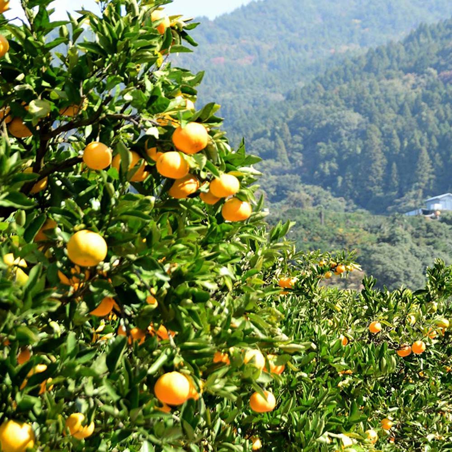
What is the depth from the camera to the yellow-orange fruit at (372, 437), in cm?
384.6
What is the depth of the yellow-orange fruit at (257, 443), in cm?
348.2
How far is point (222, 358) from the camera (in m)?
2.826
